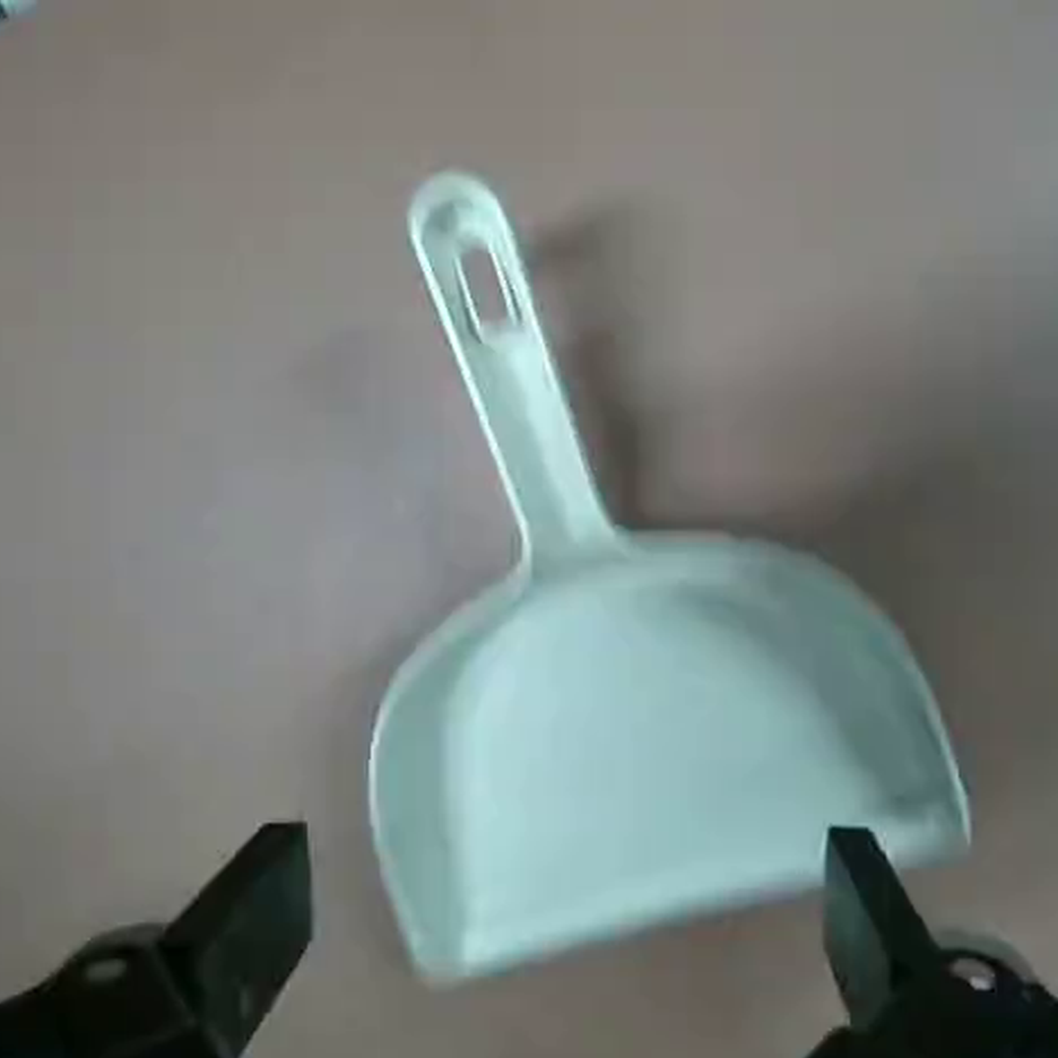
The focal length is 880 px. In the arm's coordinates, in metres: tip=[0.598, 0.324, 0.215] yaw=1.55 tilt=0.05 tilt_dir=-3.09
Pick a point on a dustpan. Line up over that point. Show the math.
Dustpan: at (661, 738)
Where the gripper would land: (609, 634)
Error right in the picture: about 0.022 m
Error up in the picture: about -0.045 m
Picture right, in the arm's axes = (cos(yaw), sin(yaw)) = (cos(1.55), sin(1.55)) = (0.021, 1.000)
Picture up, in the arm's axes = (-sin(yaw), cos(yaw)) = (-1.000, 0.021)
Move = error right * picture right + error up * picture up = 0.022 * (0.021, 1.000) + (-0.045) * (-1.000, 0.021) = (0.045, 0.021) m
Goal = tip + move = (0.598, 0.324) + (0.045, 0.021) = (0.643, 0.345) m
Length of the move = sqrt(0.045^2 + 0.021^2) = 0.050 m
Lined up before moving (within 0.02 m)? 0.050 >= 0.02, so no
